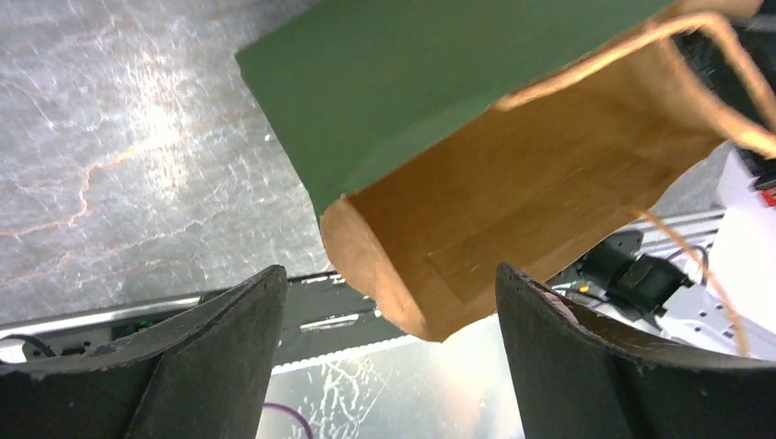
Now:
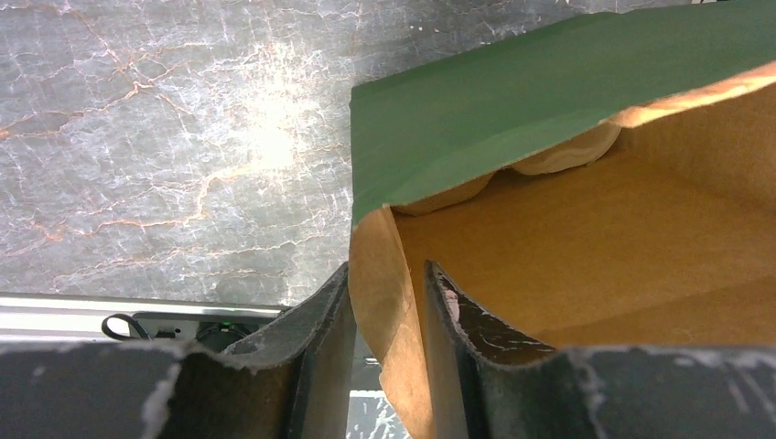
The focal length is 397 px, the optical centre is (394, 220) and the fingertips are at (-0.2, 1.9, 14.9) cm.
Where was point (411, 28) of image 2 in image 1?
out of view
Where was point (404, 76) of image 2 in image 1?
[283, 36]
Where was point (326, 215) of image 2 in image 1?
[227, 187]
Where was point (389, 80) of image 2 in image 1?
[270, 43]
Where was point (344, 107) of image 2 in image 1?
[222, 72]
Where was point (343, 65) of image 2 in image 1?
[212, 29]
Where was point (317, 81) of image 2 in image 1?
[187, 49]
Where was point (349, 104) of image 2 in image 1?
[227, 70]
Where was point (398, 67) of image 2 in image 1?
[268, 26]
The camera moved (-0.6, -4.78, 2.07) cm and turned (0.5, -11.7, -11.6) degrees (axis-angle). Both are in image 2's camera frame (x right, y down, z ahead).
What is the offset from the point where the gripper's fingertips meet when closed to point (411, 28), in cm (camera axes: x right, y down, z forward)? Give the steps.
Same point in image 1: out of view, so can't triangulate
Depth by eye ~ 32.7 cm
Right of the camera ~ 1.4 cm
Down from the camera ~ -16.0 cm
Offset = (right, down, depth) - fingertips = (1.4, -16.0, 32.7) - (-0.2, 1.9, 14.9) = (1.6, -17.9, 17.8) cm
Between the fingers? no
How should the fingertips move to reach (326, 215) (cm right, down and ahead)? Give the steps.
Same point in image 1: (227, 187)
Lens distortion: small
Without the rotation = (227, 187) rotated by (-0.5, 11.7, 11.6) degrees = (324, 169)
Parallax in y = 169 - 215 = -46 px
Pixels from centre = 169 - 220 = -51 px
Depth = (focal length * move down - pixels from centre * move ahead) / parallax = (397 * (-4.78) - (-51) * 2.07) / (-46) = (-1897.66 - (-105.57)) / (-46) = -1792.09 / (-46) = 39.0 cm
Right of the camera = (x - centre x) * depth / focal length = (326 - 394) * 39.0 / 397 = -6.7 cm
Down from the camera = (y - centre y) * depth / focal length = (215 - 220) * 39.0 / 397 = -0.5 cm
Offset = (right, down, depth) - fingertips = (-6.7, -0.5, 39.0) - (-0.2, 1.9, 14.9) = (-6.5, -2.4, 24.1) cm
Between the fingers? no
